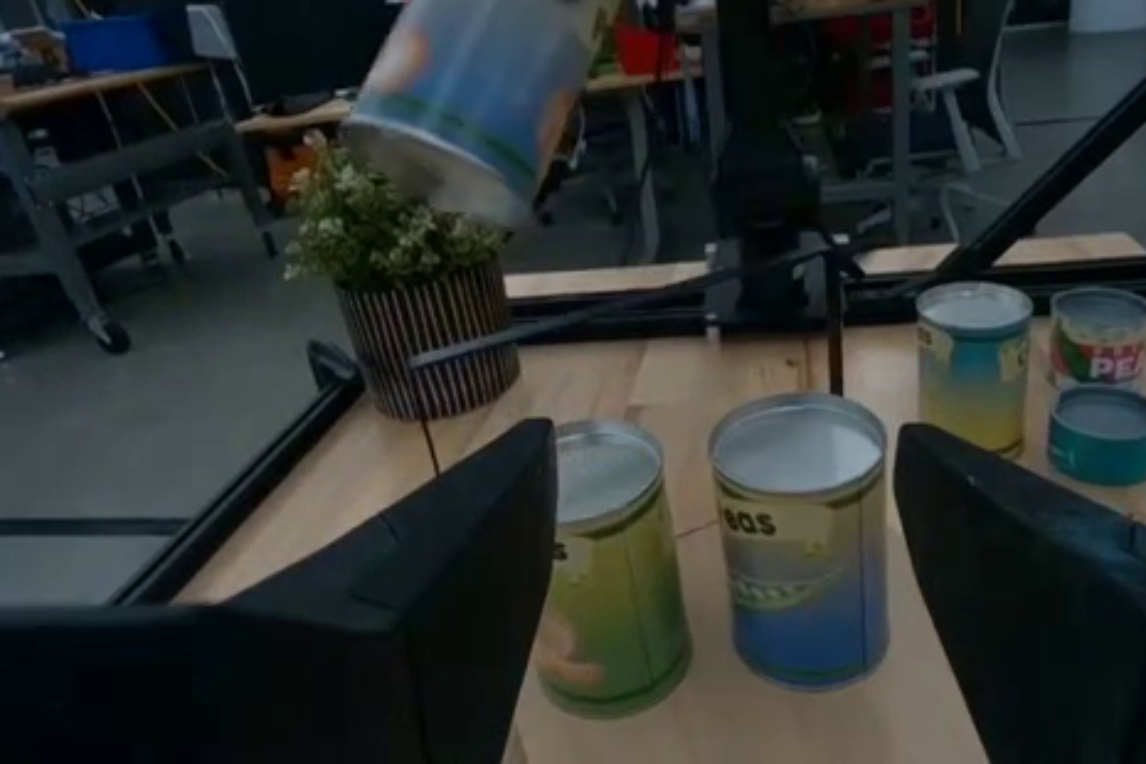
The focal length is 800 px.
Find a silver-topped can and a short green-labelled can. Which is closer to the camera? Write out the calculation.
Silver-topped can: pixel (476, 77), depth ≈ 24.3 cm
Short green-labelled can: pixel (612, 644), depth ≈ 30.7 cm
Compare the depths: 24.3 < 30.7
Closer: silver-topped can
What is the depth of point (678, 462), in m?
0.55
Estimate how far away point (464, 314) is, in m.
0.62
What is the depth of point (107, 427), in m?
2.60
